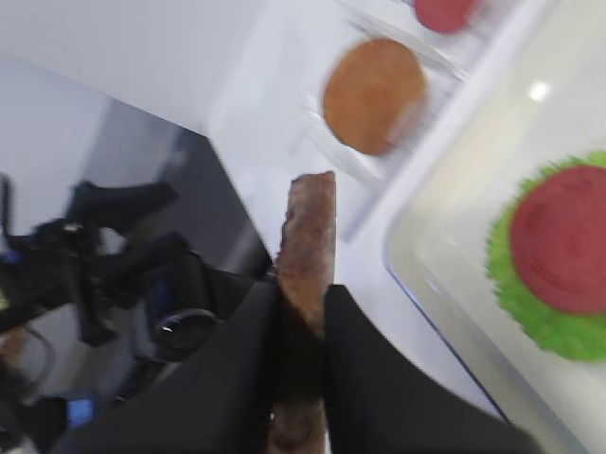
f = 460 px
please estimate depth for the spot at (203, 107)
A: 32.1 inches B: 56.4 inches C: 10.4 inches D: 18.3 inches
A
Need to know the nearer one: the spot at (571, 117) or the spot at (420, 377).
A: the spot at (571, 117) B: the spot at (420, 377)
B
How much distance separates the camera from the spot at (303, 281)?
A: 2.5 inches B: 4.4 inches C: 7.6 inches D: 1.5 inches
B
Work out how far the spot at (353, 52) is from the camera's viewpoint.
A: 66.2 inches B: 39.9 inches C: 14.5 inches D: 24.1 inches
C
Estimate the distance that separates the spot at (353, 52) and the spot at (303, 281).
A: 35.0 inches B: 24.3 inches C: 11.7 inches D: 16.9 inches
C
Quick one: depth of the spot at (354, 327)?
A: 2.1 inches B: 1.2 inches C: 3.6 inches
C
